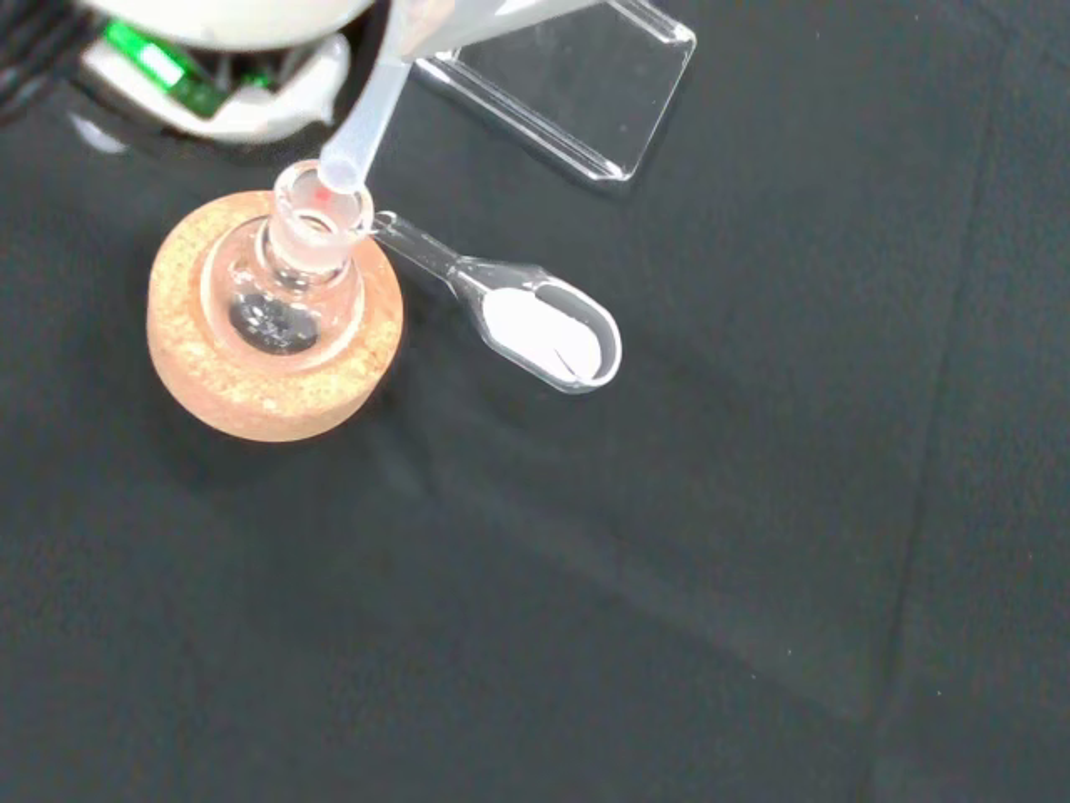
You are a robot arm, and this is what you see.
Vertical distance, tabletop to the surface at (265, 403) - 2.7 centimetres
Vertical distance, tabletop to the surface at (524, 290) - 1.7 centimetres
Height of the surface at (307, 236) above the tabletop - 8.4 centimetres
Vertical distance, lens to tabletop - 33.3 centimetres
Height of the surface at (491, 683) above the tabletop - 0.0 centimetres
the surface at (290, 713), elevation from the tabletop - 0.0 centimetres
